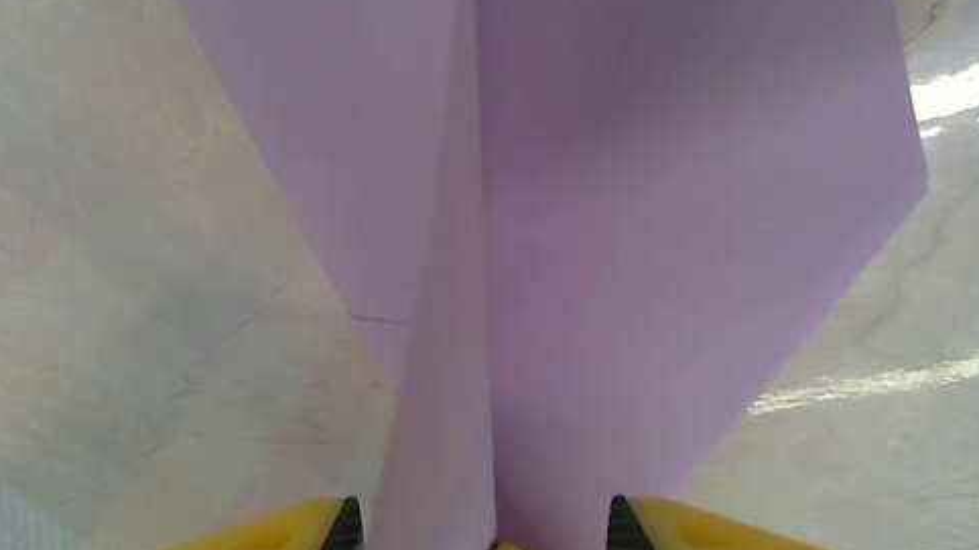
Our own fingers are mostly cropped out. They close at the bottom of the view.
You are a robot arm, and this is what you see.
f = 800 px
Compared with the fingertips, the paper at pixel column 592, row 212 sits off to the side by 0.7 inches to the right.
In the end effector frame, the vertical misalignment between the approach axis and the paper at pixel column 592, row 212 is 0.7 inches up.
